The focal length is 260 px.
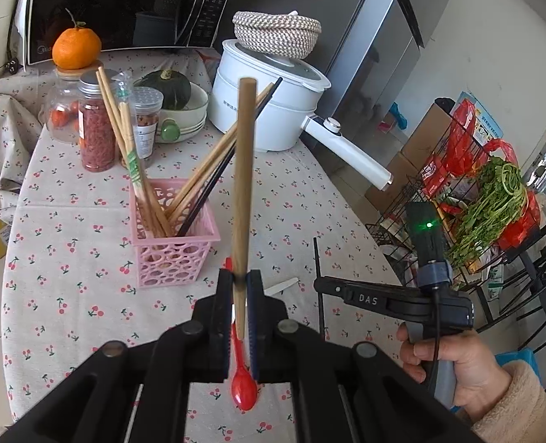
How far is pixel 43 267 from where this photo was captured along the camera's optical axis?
0.649 ft

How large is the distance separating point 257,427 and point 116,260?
245mm

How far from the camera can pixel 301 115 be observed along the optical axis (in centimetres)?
46.1

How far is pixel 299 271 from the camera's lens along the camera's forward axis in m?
0.361

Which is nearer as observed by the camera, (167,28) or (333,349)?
(333,349)

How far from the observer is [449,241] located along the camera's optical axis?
444 mm

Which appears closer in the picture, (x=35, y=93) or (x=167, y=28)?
(x=35, y=93)

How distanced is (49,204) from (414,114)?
109.35 inches

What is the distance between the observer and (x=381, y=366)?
5.9 cm

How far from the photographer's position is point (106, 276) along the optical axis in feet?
0.774

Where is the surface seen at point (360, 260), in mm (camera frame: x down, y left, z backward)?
(68, -156, -428)

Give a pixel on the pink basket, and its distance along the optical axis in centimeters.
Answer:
[176, 255], 22.6 centimeters

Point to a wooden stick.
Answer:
[242, 168]

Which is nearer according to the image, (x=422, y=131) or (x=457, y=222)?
(x=457, y=222)

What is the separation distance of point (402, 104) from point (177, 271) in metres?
2.665

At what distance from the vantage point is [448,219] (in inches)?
17.92

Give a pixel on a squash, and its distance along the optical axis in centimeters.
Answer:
(171, 90), 36.2 centimeters

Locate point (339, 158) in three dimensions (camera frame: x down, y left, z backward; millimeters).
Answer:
(-274, -299, -1088)

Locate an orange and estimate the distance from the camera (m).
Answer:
[76,48], 0.218 m

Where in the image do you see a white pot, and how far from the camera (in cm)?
(285, 120), 45.4 cm

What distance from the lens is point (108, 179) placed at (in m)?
0.313

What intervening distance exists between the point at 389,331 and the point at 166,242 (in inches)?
13.78
